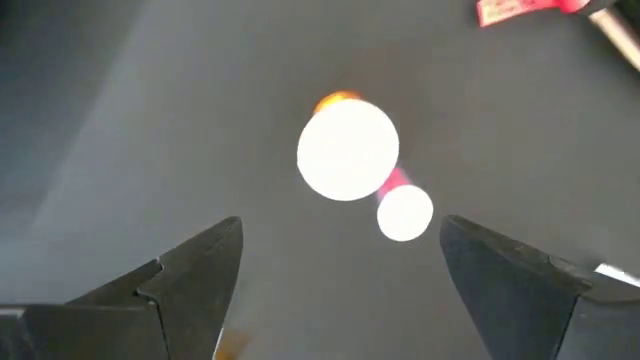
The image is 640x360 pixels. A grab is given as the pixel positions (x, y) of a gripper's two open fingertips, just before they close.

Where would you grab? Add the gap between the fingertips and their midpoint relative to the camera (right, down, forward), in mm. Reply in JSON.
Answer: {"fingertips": [[362, 218], [437, 175]], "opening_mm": 50, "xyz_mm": [47, 11, 191]}

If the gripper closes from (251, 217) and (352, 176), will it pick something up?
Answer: No

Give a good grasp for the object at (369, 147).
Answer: [[283, 147], [408, 122]]

